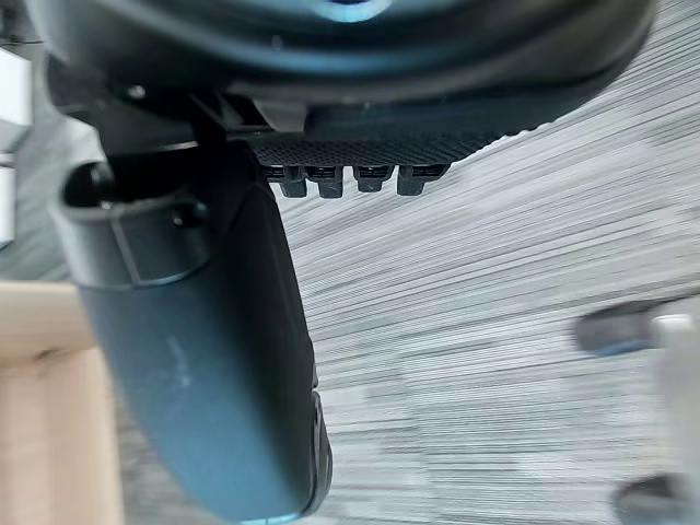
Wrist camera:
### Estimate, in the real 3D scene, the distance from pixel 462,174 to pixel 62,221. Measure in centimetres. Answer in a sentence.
The real-world distance between pixel 462,174 and pixel 62,221 is approximately 64.2 centimetres.

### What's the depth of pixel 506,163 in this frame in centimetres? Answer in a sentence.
Pixel 506,163 lies at roughly 57.7 centimetres from the camera.

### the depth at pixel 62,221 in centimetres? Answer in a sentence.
The camera's distance to pixel 62,221 comes out to 4.3 centimetres.

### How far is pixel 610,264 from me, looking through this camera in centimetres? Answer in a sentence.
Pixel 610,264 has a depth from the camera of 49.1 centimetres.

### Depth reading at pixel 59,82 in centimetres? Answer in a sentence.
Seen from the camera, pixel 59,82 lies at a depth of 4.6 centimetres.

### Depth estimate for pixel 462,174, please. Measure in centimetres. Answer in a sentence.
Relative to the camera, pixel 462,174 sits at a depth of 61.7 centimetres.

